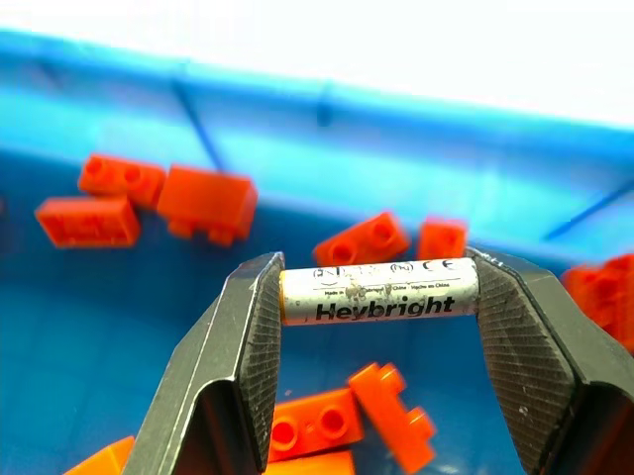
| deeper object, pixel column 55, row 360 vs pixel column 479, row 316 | Pixel column 55, row 360. |
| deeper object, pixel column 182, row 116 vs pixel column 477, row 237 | Pixel column 477, row 237. |
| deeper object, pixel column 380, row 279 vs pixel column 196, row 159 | Pixel column 196, row 159. |
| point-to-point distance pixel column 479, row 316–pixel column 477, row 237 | 0.060 m. |
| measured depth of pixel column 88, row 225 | 0.147 m. |
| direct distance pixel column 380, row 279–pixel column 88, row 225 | 0.115 m. |
